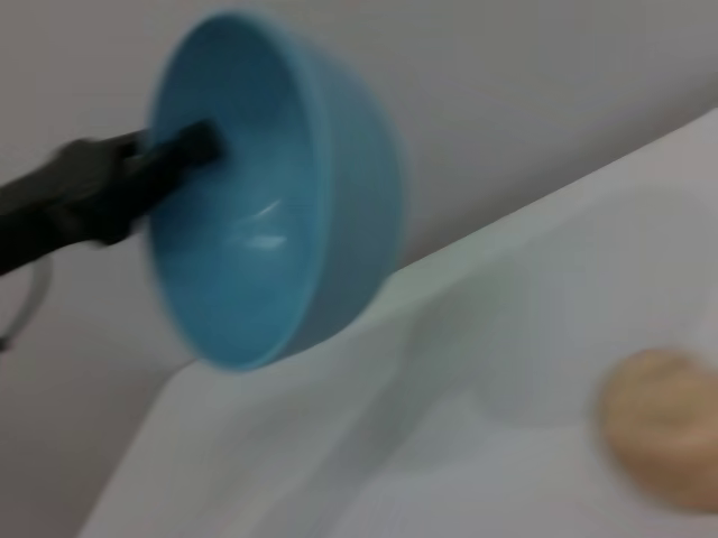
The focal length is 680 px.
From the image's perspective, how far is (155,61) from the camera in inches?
19.92

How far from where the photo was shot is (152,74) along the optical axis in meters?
0.516

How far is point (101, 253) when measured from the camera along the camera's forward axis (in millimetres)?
708
